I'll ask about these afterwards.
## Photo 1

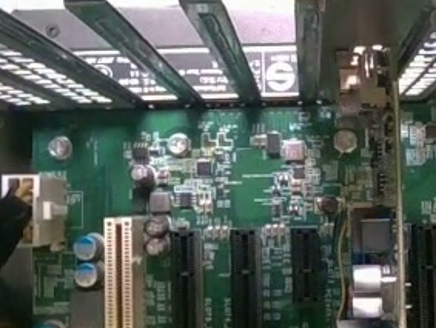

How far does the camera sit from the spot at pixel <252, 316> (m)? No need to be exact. 0.21m
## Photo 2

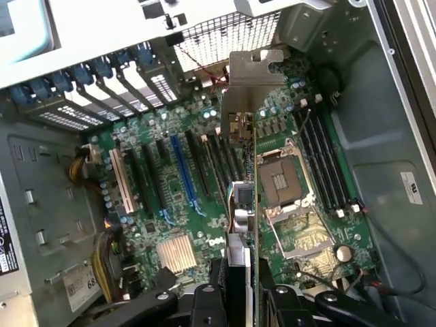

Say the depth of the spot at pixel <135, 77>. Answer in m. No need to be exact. 0.26m
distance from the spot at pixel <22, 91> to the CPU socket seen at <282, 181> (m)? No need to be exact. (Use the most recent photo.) 0.30m
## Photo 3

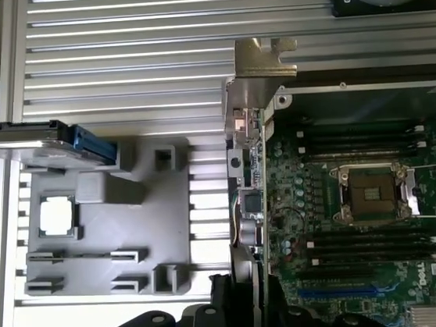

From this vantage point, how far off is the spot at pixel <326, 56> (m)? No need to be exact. 0.43m
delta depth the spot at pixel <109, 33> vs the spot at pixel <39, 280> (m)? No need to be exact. 0.07m
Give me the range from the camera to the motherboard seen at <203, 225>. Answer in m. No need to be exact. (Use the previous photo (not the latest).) 0.35m
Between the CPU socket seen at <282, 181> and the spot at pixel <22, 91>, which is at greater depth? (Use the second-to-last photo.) The CPU socket seen at <282, 181>
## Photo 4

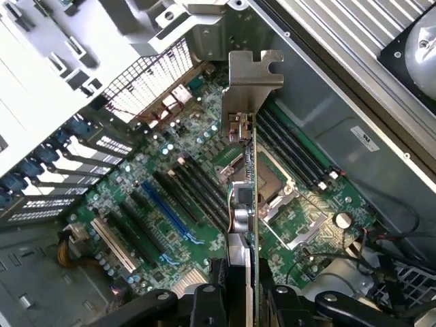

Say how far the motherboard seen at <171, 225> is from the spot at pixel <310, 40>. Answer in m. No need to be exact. 0.27m
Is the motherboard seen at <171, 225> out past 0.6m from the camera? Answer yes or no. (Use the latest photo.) No
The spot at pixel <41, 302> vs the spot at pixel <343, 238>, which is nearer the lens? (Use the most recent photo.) The spot at pixel <41, 302>
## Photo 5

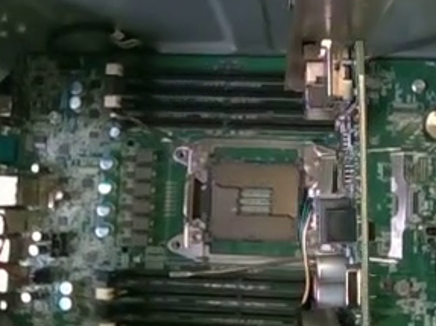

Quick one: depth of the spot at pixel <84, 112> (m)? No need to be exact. 0.39m
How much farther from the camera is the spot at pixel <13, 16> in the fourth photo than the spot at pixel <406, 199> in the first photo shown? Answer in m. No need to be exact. 0.18m
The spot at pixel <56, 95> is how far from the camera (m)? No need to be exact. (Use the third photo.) 0.45m
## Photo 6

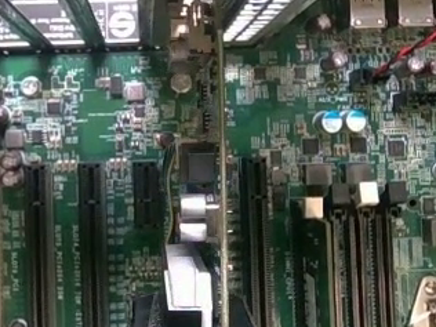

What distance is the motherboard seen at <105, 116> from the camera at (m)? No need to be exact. 0.21m
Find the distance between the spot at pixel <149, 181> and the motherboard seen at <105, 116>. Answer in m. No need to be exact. 0.03m
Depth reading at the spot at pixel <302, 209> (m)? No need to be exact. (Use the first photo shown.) 0.21m
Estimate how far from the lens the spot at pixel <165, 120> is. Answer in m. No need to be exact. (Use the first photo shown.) 0.22m
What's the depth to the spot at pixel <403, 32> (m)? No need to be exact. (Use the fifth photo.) 0.31m
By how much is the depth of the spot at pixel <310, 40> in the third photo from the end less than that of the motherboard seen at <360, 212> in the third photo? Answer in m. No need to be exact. 0.16m
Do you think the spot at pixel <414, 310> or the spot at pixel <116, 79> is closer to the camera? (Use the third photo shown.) The spot at pixel <414, 310>
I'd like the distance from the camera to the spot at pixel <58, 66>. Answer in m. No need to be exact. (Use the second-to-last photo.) 0.40m
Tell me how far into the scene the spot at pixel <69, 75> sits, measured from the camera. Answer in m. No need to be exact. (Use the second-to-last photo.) 0.39m
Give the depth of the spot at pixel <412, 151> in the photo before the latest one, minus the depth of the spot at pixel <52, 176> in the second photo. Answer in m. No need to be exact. 0.07m
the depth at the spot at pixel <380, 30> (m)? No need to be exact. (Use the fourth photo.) 0.40m
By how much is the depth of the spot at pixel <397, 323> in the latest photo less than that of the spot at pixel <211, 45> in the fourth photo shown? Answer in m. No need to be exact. 0.07m
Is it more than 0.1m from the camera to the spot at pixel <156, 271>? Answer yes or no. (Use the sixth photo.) Yes
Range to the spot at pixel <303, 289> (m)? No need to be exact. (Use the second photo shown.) 0.34m
